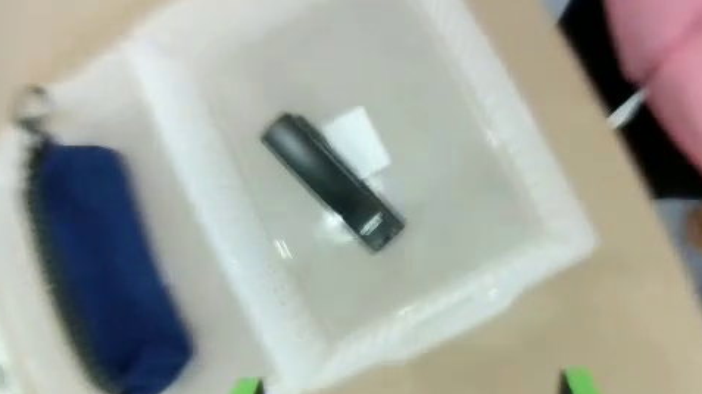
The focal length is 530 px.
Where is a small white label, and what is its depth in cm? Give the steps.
Pixel: (351, 131)
Opposite edges: (340, 115), (374, 173)
Apparent size = sqrt((374 - 340)^2 + (173 - 115)^2) = 67 px
Actual size: about 5.3 cm
Distance from the camera = focal length * actual size / apparent size = 530 * 5.3 / 67 = 41.9 cm
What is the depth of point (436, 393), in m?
0.396
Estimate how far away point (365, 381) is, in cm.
40.1
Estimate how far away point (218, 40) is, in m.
0.397
